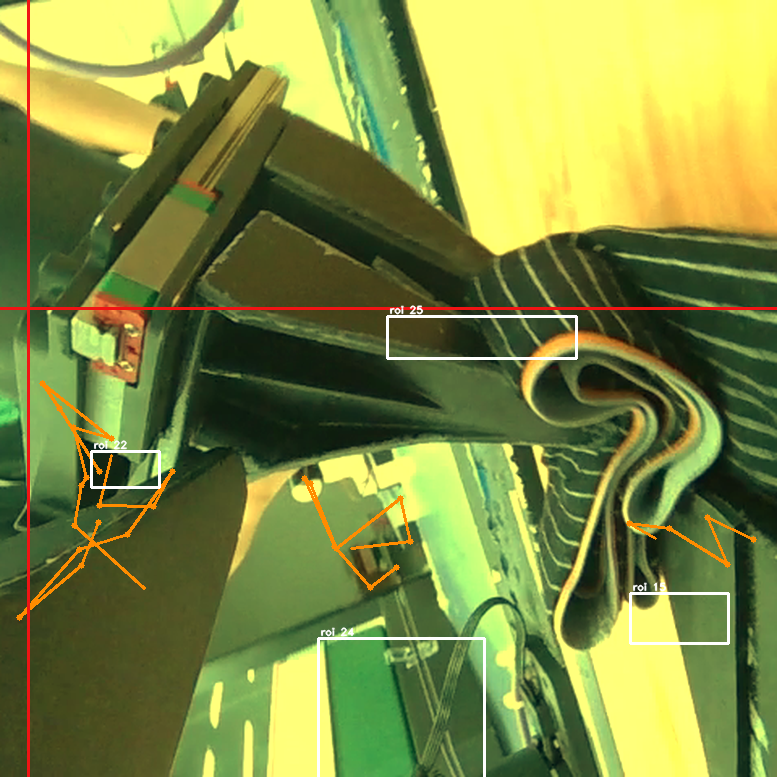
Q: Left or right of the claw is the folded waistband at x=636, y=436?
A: Right.
